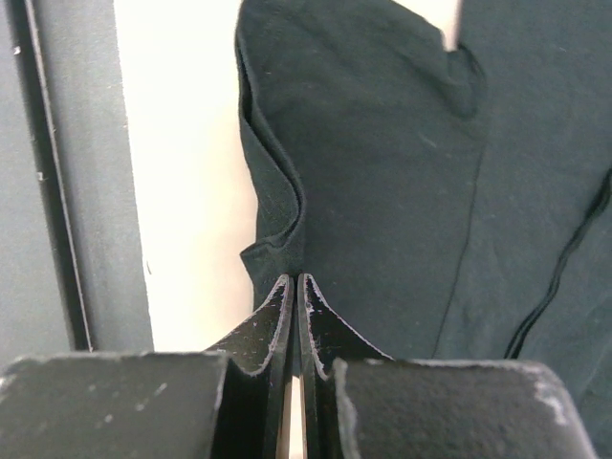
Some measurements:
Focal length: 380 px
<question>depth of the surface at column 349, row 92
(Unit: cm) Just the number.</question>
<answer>18.0</answer>
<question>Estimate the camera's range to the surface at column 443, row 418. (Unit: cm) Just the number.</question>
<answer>3.1</answer>
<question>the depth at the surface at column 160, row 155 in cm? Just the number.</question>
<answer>18.1</answer>
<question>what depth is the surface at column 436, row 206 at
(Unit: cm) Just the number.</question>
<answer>21.0</answer>
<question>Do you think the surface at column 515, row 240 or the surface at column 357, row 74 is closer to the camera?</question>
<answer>surface at column 357, row 74</answer>
